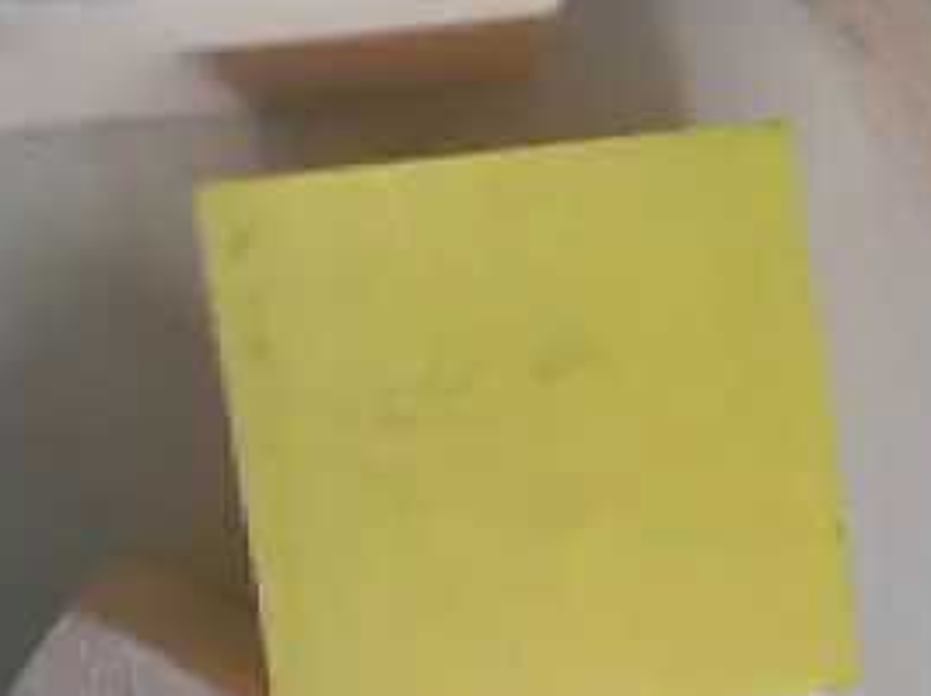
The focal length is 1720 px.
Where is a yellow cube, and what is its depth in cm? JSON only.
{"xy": [530, 375], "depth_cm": 17.2}
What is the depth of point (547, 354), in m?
0.172
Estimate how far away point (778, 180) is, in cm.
17.5
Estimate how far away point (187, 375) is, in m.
0.226
